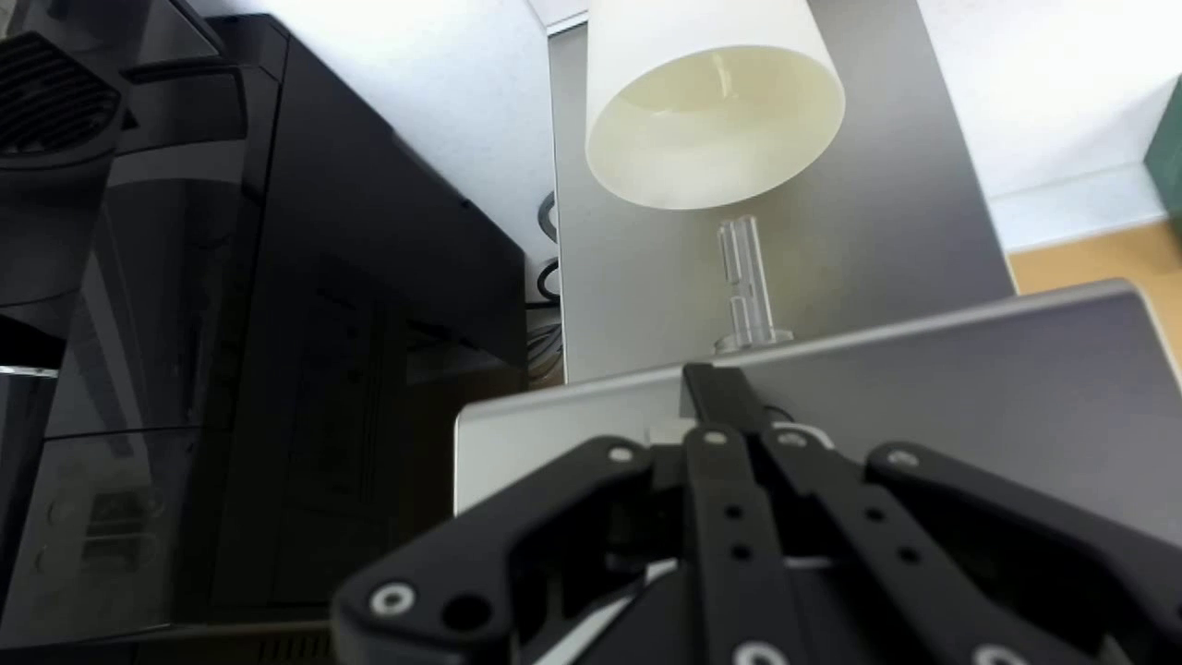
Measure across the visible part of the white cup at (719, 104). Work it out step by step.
True span: about 8.4 cm
Endpoints: (587, 104), (844, 104)
Span in the image = 844 - 587 = 257 px
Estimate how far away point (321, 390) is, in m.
0.345
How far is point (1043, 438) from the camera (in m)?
0.150
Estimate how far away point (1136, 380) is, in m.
0.146
